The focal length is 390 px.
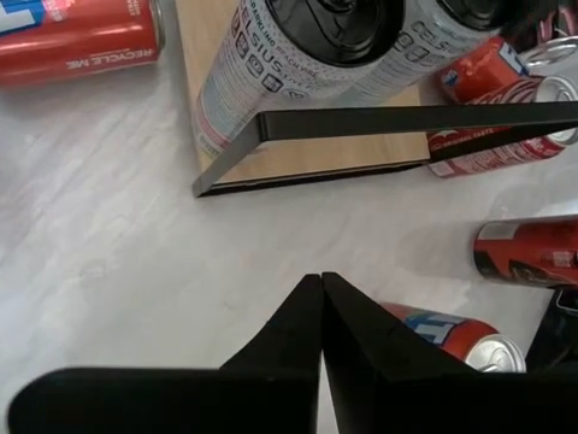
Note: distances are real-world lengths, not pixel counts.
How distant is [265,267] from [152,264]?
0.090 metres

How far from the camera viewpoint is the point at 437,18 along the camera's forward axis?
0.480 ft

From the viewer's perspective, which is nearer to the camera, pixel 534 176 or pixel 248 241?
pixel 248 241

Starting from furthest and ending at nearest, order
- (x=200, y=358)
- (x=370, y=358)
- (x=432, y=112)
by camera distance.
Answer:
1. (x=200, y=358)
2. (x=432, y=112)
3. (x=370, y=358)

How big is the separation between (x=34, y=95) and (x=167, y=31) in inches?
4.34

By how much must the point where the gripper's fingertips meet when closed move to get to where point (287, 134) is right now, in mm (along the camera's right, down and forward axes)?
(-8, -50, 30)

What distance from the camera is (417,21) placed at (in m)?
0.151

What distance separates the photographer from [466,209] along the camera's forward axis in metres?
0.409

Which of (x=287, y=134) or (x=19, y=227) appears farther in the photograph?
(x=19, y=227)

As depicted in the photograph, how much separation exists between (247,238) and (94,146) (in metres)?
0.134

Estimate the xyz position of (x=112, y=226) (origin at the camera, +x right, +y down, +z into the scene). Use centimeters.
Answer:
(-13.0, 0.7, 28.3)

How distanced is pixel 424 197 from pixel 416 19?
260mm

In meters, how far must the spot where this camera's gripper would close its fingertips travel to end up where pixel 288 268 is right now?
0.222

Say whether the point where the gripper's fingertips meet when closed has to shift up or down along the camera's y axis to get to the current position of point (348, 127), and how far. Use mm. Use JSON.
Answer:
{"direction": "up", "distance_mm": 54}

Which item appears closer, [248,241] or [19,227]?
[19,227]

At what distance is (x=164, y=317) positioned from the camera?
29.2cm

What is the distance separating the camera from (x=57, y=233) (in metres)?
0.269

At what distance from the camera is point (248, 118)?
176 millimetres

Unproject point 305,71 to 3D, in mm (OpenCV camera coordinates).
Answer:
(5, -49, 132)

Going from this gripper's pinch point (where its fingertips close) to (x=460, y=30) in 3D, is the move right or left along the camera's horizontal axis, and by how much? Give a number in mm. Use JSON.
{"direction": "right", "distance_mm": 58}

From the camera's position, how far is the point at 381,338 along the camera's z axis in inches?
2.68

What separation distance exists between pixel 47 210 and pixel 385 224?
280 mm

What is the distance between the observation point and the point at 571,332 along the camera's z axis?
0.412m

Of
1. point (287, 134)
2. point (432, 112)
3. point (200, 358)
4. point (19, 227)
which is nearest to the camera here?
point (287, 134)

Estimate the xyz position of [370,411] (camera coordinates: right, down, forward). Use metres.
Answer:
(0.013, 0.031, 0.062)

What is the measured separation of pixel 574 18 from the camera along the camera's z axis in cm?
39.3

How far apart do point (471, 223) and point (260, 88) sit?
1.094 feet
